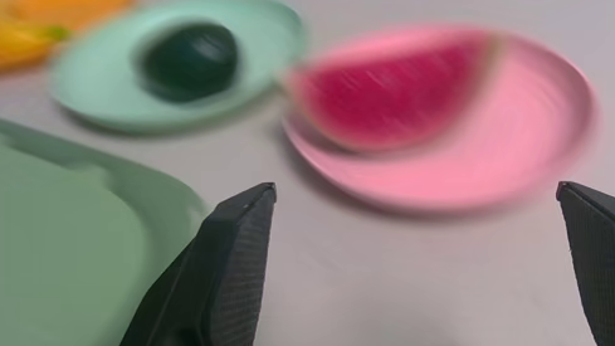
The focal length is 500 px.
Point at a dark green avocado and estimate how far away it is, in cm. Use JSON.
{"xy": [188, 64], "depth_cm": 33.4}
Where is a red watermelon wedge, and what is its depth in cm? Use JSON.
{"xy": [377, 105], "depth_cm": 28.6}
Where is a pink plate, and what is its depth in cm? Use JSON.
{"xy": [531, 121], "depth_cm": 32.2}
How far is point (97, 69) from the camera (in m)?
0.393
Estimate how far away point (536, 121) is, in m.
0.321
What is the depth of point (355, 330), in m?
0.224
